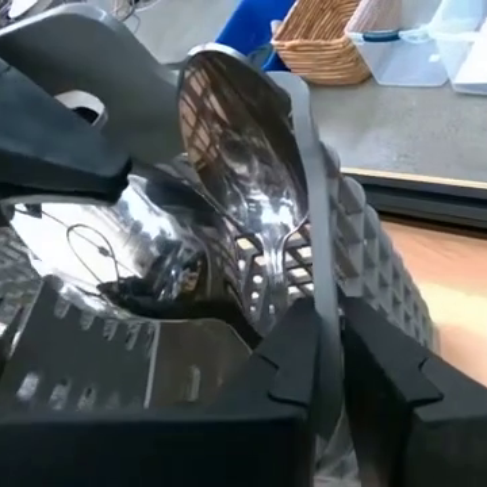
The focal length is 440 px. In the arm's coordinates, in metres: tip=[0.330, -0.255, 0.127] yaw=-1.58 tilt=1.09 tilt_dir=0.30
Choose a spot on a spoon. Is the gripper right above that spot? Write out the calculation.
Spoon: pixel (250, 149)
Where the gripper would land: (332, 315)
Gap right in the image ~ -0.018 m
Gap up in the image ~ 0.056 m
Image right, in the arm's axes = (cos(yaw), sin(yaw)) = (cos(-1.58), sin(-1.58)) = (-0.009, -1.000)
Image up, in the arm's axes = (-sin(yaw), cos(yaw)) = (1.000, -0.009)
Move = gap right * image right + gap up * image up = -0.018 * (-0.009, -1.000) + 0.056 * (1.000, -0.009) = (0.056, 0.017) m
Goal = tip + move = (0.330, -0.255) + (0.056, 0.017) = (0.386, -0.238) m
Distance to move = sqrt(0.056**2 + 0.017**2) = 0.059 m
Lined up (within 0.02 m)? 0.059 >= 0.02, so no
